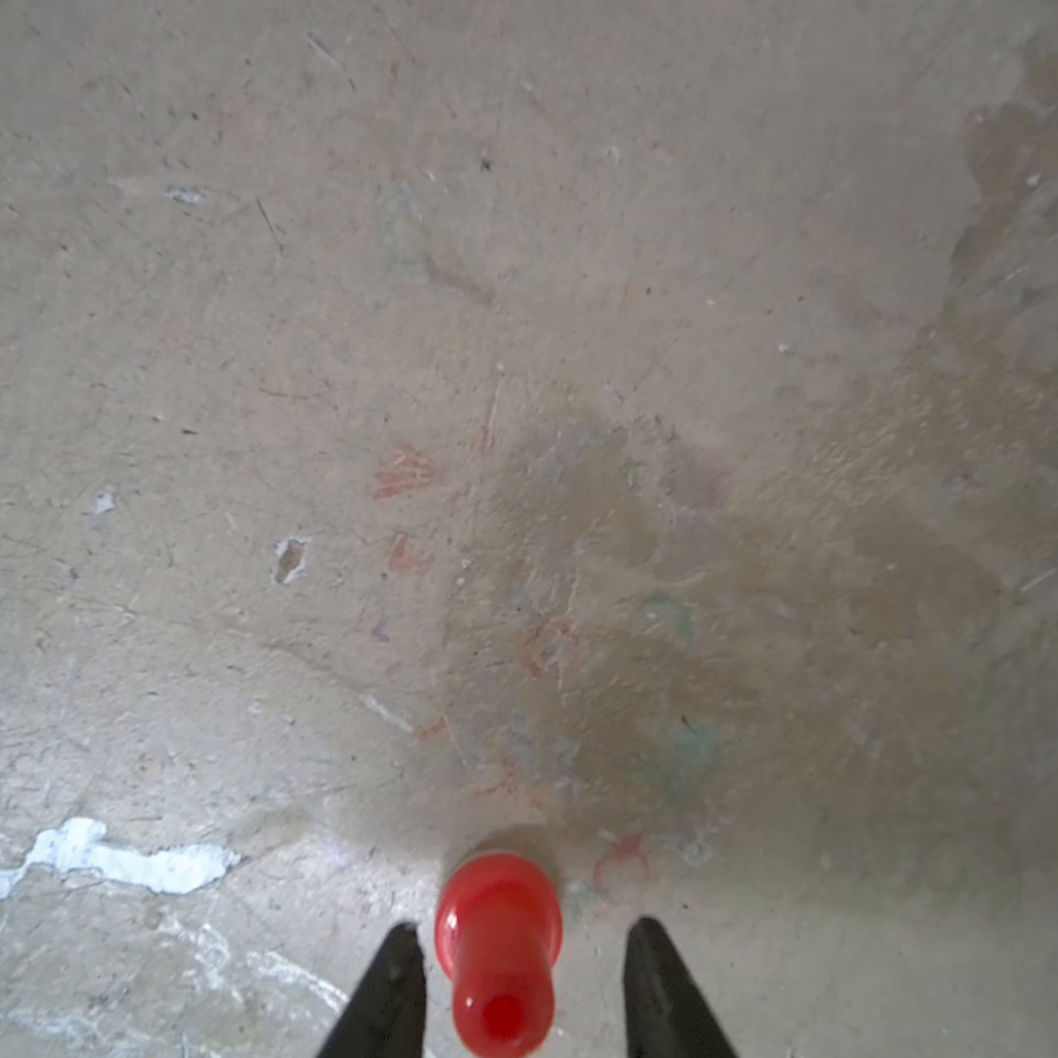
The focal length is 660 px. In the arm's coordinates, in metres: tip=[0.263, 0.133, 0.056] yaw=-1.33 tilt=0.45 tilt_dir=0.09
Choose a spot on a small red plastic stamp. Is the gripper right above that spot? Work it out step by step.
Small red plastic stamp: pixel (500, 954)
Where the gripper would land: (508, 829)
Gap right in the image ≈ -0.002 m
Gap up in the image ≈ -0.010 m
Image right, in the arm's axes = (cos(yaw), sin(yaw)) = (cos(-1.33), sin(-1.33)) = (0.238, -0.971)
Image up, in the arm's axes = (-sin(yaw), cos(yaw)) = (0.971, 0.238)
Move = gap right · image right + gap up · image up = -0.002 · (0.238, -0.971) + (-0.010) · (0.971, 0.238) = (-0.010, 0.000) m
Target = tip + move = (0.263, 0.133) + (-0.010, 0.000) = (0.253, 0.133) m
Distance to move = √((-0.010)² + 0.000²) = 0.010 m
Lined up (within 0.02 m)? 0.010 < 0.02, so yes
